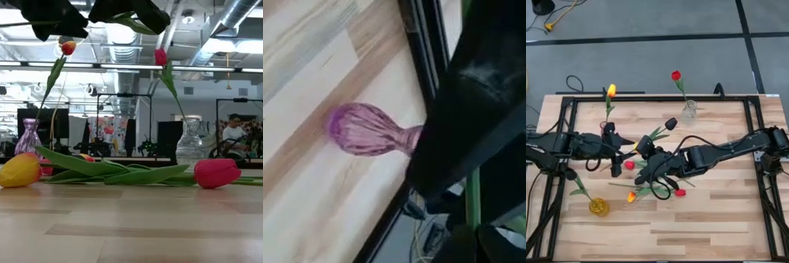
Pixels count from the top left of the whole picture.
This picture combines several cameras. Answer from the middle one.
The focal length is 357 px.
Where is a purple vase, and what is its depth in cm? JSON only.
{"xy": [363, 129], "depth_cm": 38.6}
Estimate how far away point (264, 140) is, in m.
0.331
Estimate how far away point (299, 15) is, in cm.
33.2
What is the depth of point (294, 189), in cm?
38.0
